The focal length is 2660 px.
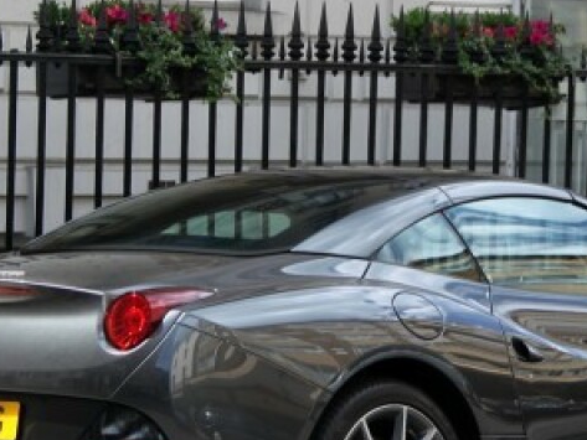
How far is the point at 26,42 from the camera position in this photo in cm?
1367

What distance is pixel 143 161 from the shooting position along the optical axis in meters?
15.9

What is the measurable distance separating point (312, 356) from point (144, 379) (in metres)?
0.53

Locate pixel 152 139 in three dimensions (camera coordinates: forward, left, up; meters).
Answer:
(15.76, 0.84, 0.48)

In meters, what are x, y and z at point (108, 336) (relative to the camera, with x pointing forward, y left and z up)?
(7.62, 0.53, -0.33)

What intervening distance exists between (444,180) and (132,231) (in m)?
1.05

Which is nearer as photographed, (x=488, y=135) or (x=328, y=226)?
(x=328, y=226)

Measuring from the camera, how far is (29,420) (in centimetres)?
767

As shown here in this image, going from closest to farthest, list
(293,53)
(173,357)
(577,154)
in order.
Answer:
(173,357) < (293,53) < (577,154)

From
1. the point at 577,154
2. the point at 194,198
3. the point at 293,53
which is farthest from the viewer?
the point at 577,154

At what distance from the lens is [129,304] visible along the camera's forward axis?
7663 mm

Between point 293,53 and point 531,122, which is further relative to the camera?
point 531,122

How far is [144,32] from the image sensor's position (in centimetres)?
1334

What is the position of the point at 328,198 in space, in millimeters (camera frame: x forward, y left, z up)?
(8674, -113, 69)

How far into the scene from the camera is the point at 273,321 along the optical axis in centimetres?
777

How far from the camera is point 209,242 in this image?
8.43 m

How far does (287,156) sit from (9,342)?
917cm

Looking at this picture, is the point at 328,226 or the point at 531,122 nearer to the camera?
the point at 328,226

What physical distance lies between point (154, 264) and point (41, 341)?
0.55 metres

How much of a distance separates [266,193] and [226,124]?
7.94 m

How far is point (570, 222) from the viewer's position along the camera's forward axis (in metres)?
8.96

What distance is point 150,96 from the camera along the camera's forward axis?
13419mm

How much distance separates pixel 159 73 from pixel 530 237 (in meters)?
4.77
